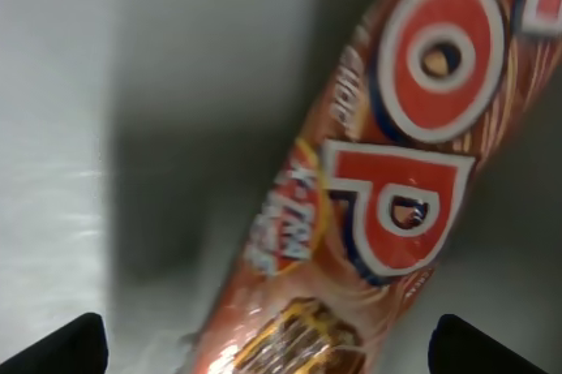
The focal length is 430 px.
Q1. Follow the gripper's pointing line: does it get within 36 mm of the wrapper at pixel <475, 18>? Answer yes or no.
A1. no

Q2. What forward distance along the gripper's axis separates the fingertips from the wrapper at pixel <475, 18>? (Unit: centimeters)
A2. 1.8 cm

